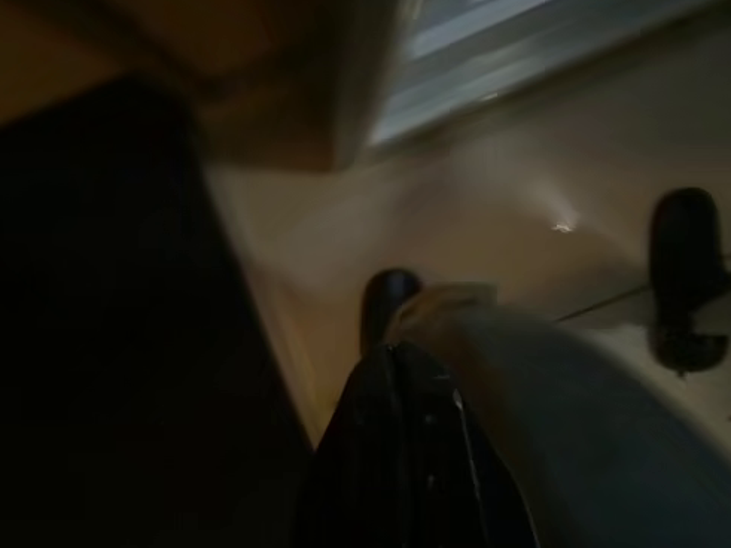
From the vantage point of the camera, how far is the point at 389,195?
2.057ft

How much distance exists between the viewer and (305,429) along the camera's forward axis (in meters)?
0.640

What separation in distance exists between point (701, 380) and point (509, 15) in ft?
1.624

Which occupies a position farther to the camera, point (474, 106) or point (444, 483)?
point (474, 106)

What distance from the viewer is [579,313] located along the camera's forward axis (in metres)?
0.648

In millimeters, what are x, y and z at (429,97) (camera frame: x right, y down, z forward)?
(57, -158, 546)

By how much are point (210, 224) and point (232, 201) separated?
0.106 feet

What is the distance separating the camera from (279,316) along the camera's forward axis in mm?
631

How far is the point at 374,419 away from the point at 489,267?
57.1 cm

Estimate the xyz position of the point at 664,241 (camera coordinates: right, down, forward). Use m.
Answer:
(0.318, -0.034, 0.643)

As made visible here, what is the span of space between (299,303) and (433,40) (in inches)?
13.50

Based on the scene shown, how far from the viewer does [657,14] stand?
0.547m

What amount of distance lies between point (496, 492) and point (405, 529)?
0.039 feet

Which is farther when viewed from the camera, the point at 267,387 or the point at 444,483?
the point at 267,387

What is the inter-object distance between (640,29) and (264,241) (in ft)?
1.336

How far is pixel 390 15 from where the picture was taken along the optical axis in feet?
0.710

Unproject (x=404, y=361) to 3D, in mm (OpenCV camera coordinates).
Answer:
(6, 14, 96)

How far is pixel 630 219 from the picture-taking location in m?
0.641

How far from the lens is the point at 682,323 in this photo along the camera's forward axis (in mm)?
645

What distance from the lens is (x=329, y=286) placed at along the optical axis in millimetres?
632
